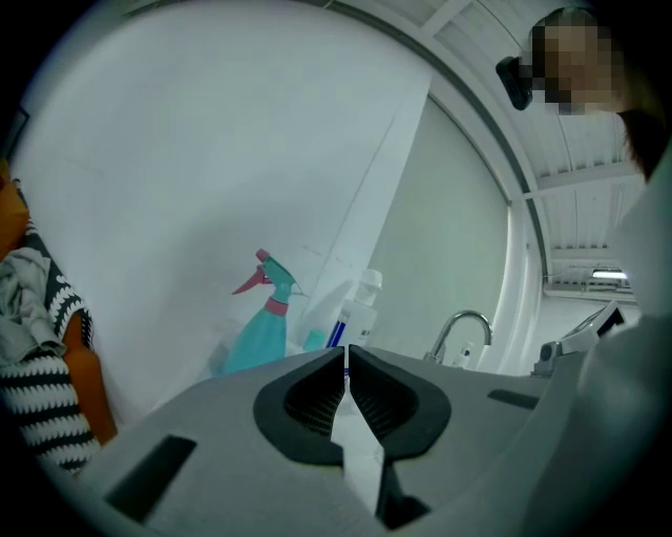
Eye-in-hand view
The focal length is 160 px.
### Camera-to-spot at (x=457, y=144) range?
~33.1 in

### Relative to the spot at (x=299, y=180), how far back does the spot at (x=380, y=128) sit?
~2.9 in

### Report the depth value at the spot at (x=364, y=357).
~3.5 in

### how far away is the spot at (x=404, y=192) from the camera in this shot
~25.2 in

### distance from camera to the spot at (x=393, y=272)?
~24.4 in

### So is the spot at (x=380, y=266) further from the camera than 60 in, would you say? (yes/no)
no

